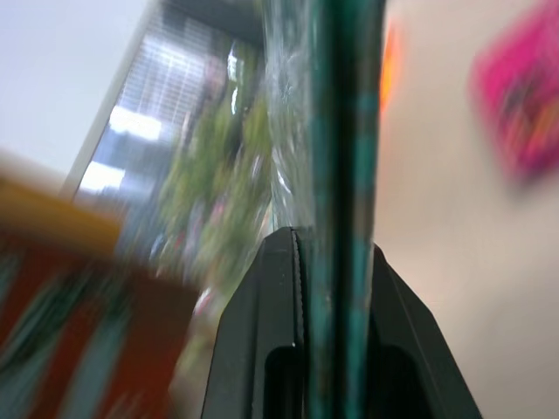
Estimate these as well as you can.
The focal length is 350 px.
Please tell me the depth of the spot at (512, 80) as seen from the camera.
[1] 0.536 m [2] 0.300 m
[2]
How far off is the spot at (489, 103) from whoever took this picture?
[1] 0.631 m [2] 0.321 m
[2]
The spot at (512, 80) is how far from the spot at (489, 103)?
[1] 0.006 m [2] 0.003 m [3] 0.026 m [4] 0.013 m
[3]
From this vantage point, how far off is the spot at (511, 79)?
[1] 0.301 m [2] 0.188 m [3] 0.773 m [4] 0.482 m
[1]
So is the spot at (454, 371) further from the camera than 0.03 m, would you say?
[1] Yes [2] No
[1]
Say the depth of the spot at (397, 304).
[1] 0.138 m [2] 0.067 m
[2]
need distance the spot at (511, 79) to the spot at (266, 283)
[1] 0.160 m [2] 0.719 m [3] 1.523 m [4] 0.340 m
[4]
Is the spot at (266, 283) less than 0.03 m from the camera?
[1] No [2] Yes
[1]
